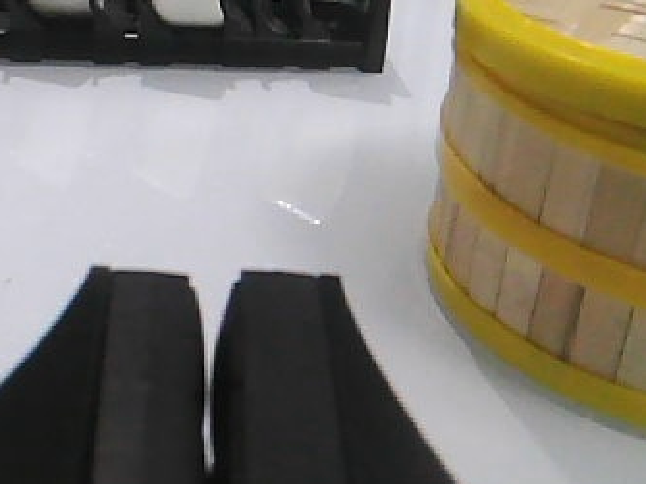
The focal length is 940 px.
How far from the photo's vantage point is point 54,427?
0.083 m

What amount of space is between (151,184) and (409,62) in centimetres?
28.6

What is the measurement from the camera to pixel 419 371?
416 mm

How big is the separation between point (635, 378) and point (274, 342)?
1.042 feet

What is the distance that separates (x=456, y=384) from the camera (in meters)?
0.411

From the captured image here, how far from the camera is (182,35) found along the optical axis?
26.51 inches

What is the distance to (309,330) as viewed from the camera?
4.13 inches

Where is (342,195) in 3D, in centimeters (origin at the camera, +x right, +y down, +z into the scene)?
(1.1, -2.6, 54.1)

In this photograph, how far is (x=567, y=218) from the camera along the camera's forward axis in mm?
377

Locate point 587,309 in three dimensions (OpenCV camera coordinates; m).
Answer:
(0.101, 0.025, 0.389)

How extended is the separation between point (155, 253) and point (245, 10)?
1.098 feet

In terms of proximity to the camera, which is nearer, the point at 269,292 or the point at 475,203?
the point at 269,292

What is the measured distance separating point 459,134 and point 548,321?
8.6 centimetres

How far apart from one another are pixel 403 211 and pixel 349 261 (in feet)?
0.214

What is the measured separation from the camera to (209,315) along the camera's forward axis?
1.397 ft

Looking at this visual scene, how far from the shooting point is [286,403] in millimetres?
92

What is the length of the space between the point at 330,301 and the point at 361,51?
606mm

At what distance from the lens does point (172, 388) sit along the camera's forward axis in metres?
0.094

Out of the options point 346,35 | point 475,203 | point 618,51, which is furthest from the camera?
point 346,35

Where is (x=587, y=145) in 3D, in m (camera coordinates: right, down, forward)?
(0.095, -0.036, 0.357)

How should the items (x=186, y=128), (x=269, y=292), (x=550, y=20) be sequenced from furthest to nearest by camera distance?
(x=186, y=128) > (x=550, y=20) > (x=269, y=292)

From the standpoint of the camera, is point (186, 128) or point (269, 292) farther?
point (186, 128)

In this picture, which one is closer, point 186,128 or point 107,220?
point 107,220
